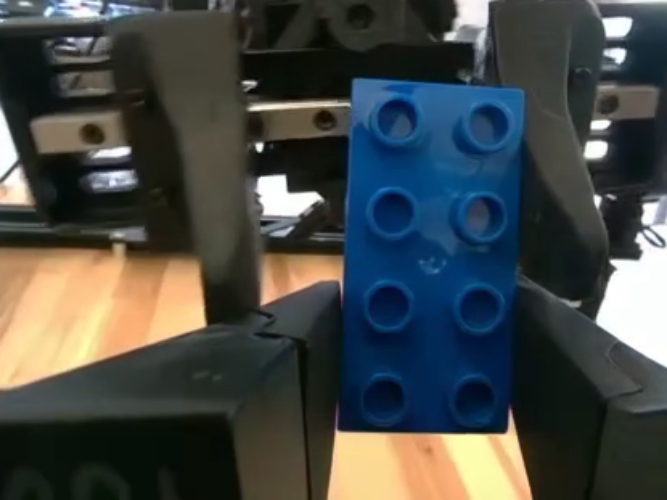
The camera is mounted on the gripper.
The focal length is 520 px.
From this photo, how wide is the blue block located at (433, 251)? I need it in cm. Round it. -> 3
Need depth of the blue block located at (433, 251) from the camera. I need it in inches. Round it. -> 4
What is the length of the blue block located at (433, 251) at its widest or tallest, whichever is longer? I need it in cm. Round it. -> 6
